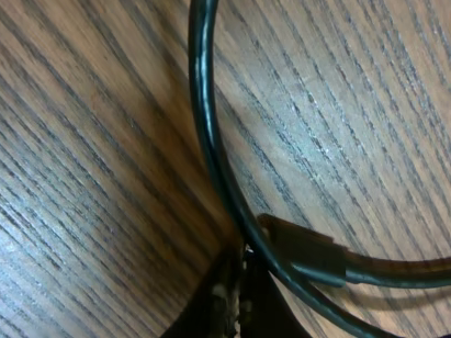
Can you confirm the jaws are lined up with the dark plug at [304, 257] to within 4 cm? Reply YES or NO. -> YES.
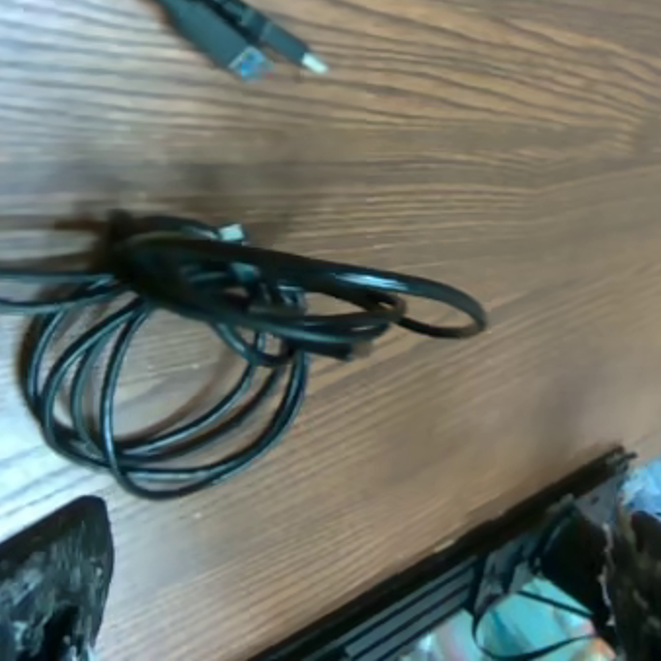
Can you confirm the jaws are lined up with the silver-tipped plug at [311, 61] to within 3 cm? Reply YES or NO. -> NO.
